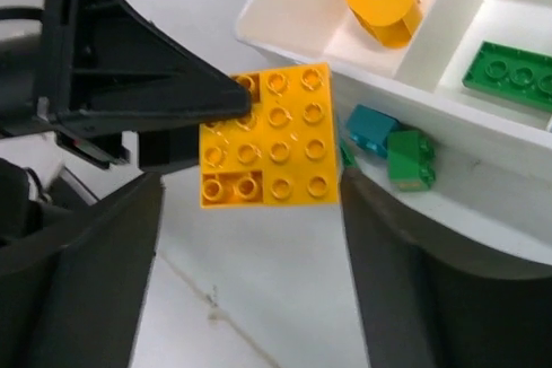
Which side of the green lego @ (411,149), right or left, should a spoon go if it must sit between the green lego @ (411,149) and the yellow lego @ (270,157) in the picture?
left
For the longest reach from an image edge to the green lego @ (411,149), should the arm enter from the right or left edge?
left
